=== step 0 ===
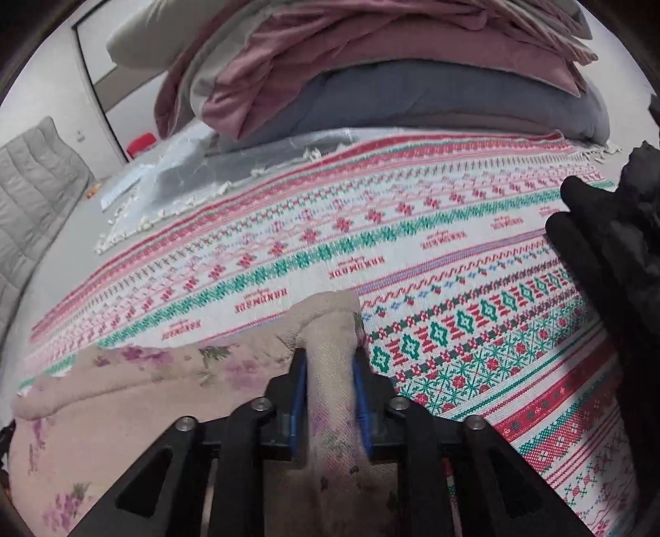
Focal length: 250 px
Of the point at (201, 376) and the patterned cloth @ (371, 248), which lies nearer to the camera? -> point at (201, 376)
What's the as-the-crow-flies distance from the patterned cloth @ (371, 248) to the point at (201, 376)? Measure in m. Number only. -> 0.145
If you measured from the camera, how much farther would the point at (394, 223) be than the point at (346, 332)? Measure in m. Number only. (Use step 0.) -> 0.079
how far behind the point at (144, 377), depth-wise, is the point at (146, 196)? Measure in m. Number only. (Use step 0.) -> 0.267
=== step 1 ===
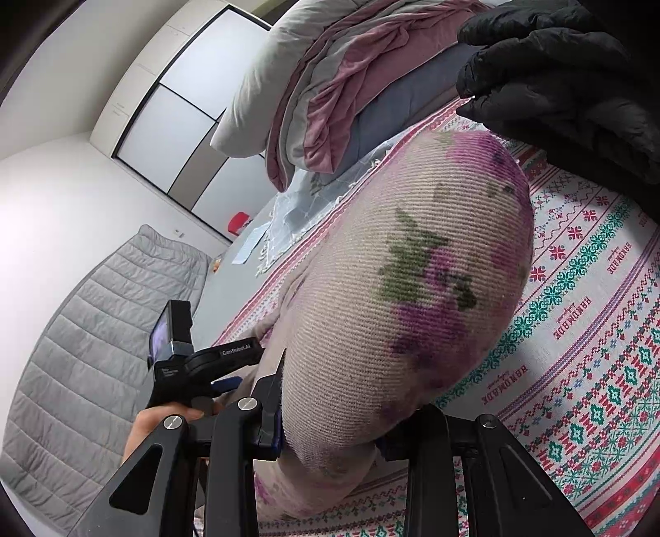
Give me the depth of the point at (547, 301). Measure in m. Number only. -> 0.132
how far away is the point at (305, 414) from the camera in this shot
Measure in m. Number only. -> 0.065
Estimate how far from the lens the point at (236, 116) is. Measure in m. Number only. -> 0.470
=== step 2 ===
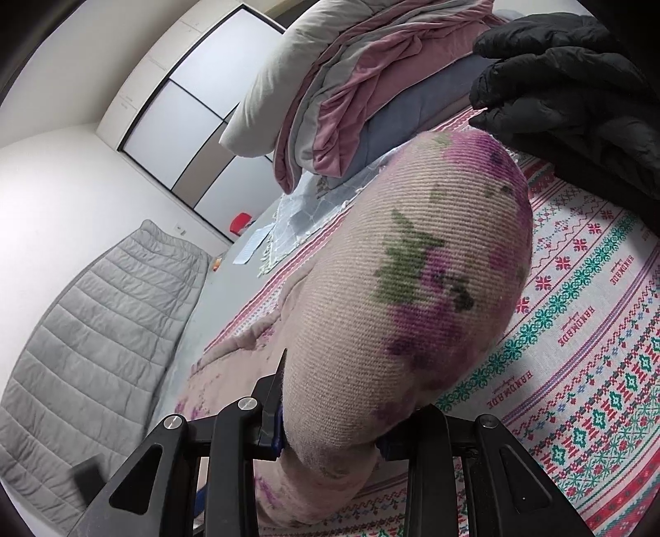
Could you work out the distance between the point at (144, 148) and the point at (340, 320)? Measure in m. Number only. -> 2.655
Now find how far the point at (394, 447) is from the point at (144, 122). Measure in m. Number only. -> 2.716
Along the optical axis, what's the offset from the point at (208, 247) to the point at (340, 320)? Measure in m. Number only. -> -1.856
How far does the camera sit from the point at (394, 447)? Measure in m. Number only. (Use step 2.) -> 0.066
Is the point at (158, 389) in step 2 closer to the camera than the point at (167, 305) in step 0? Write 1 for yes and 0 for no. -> 0
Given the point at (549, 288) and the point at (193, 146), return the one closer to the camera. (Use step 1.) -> point at (549, 288)
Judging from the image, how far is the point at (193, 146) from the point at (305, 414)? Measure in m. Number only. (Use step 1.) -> 2.375
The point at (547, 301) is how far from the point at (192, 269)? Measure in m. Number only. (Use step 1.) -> 1.632
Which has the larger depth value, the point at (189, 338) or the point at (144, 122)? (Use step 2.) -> point at (144, 122)
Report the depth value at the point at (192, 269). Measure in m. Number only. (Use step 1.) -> 1.397
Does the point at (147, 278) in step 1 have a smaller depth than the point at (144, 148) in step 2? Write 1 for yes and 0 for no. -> 1
